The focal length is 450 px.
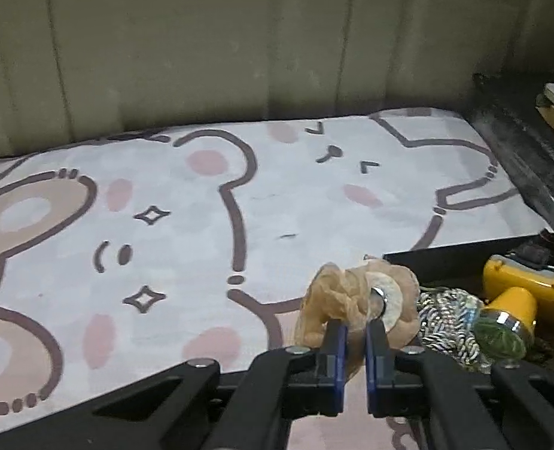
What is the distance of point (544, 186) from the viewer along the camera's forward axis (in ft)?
1.48

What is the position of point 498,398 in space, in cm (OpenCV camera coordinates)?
(4.6, 3.8, 8.1)

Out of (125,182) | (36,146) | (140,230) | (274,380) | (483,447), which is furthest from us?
(36,146)

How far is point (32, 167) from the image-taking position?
19.05 inches

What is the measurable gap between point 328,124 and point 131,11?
11.03 inches

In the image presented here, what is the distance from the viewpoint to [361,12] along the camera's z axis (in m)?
0.49

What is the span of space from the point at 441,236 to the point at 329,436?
0.24m

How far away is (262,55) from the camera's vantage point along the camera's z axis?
0.51 meters

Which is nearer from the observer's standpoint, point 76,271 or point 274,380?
point 274,380

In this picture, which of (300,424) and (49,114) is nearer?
(300,424)

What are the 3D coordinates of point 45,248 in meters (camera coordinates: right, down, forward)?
(-0.235, 0.023, 0.407)

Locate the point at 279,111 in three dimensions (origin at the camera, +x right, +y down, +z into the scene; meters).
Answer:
(0.000, -0.149, 0.575)

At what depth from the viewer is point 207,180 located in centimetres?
47.7

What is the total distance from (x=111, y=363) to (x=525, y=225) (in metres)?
0.44

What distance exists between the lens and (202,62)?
0.51m

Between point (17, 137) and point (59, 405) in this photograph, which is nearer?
point (59, 405)

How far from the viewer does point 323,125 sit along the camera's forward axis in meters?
0.55

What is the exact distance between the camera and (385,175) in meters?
0.50

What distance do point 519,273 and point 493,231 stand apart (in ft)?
0.47

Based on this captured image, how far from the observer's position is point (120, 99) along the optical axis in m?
0.51

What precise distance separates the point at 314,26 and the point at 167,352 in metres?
0.40

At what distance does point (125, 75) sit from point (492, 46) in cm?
49.9

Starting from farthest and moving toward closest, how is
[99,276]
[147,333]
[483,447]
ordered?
[99,276] → [147,333] → [483,447]
